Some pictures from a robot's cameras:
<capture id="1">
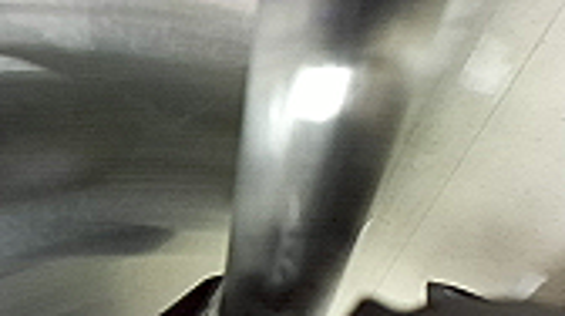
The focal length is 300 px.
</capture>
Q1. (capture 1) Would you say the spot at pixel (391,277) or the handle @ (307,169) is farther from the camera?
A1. spot at pixel (391,277)

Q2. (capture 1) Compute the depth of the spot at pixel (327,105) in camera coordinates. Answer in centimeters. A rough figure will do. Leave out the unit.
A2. 8

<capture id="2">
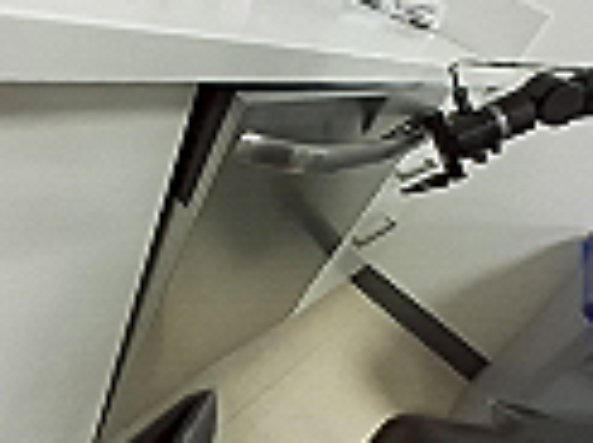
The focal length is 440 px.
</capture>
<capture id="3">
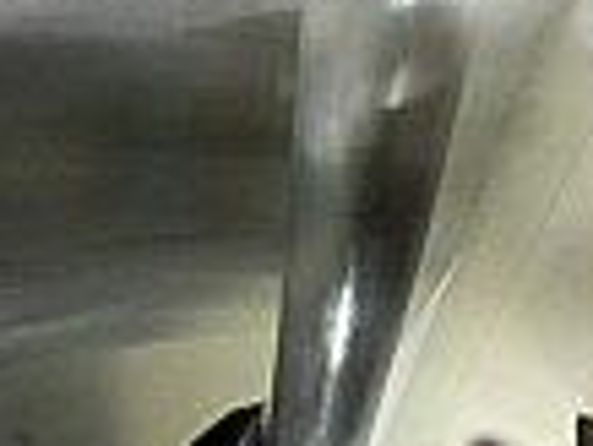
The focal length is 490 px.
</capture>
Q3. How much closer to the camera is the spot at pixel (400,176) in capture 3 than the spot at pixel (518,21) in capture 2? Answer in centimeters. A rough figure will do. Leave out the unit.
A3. 110

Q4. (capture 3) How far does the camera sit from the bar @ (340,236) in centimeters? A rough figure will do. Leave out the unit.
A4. 9

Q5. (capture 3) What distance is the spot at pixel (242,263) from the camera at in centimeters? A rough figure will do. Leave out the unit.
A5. 28

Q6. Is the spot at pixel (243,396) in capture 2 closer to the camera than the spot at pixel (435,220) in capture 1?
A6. No.

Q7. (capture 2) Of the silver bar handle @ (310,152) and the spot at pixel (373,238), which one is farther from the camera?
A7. spot at pixel (373,238)

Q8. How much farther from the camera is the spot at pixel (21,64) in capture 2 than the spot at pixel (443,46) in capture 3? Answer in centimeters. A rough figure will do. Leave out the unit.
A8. 15

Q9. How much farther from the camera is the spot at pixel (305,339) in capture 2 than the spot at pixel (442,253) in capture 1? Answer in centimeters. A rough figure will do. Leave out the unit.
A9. 52

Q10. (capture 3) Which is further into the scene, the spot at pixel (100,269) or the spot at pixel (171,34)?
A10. spot at pixel (100,269)

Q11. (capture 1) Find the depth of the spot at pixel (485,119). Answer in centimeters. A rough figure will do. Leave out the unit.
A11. 71

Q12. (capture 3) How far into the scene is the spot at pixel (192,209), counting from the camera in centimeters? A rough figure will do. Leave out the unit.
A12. 24

